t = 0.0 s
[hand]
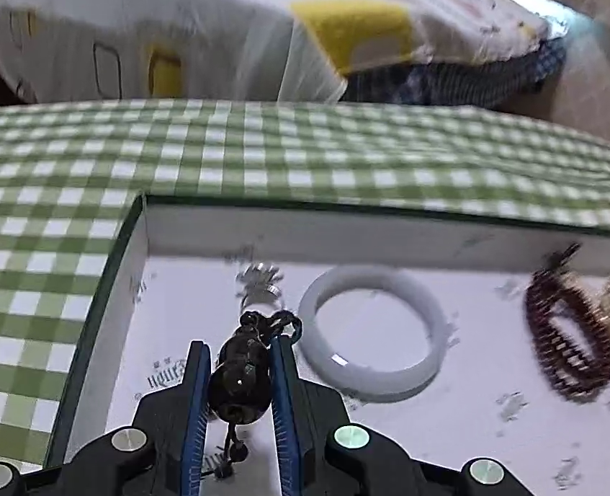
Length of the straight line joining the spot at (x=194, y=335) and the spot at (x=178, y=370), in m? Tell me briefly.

The distance is about 0.019 m.

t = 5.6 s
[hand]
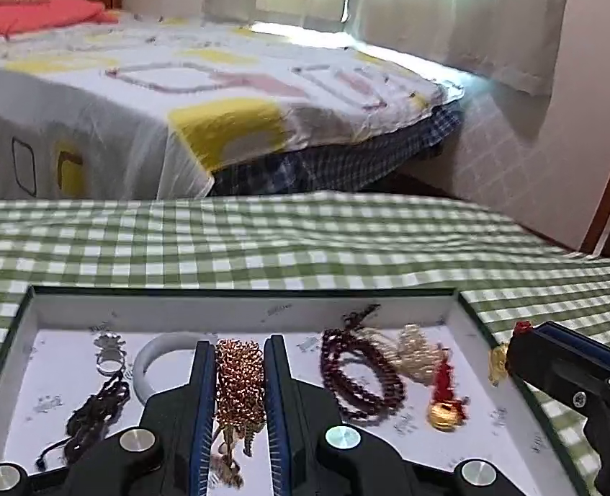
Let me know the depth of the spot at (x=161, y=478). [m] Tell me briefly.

0.067 m from the camera.

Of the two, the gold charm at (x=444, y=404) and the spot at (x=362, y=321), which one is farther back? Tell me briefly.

The spot at (x=362, y=321) is further away.

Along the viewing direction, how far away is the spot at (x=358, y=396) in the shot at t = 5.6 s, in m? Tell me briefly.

Its depth is about 0.274 m.

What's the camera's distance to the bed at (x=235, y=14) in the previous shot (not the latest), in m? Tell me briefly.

It's 0.452 m away.

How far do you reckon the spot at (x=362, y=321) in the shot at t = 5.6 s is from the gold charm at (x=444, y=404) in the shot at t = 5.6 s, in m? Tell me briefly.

They're about 0.093 m apart.

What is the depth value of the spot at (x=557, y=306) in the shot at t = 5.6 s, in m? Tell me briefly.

About 0.428 m.

